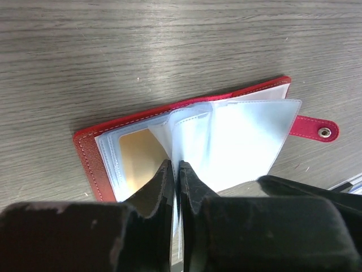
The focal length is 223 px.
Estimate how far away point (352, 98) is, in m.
0.245
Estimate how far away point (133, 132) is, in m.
0.134
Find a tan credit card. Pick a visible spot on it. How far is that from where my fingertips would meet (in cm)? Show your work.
Where the fingertips would meet: pixel (176, 164), depth: about 14.9 cm
Tan credit card: pixel (136, 161), depth: about 14.9 cm
Ahead = object depth - fingertip depth = 14.9 - 14.9 = 0.0 cm
Right of the fingertips: about -2.7 cm
Down from the fingertips: about -0.2 cm
Distance = sqrt(ahead^2 + right^2 + down^2) = sqrt(0.0^2 + (-2.7)^2 + (-0.2)^2) = 2.7 cm
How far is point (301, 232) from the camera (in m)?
0.031
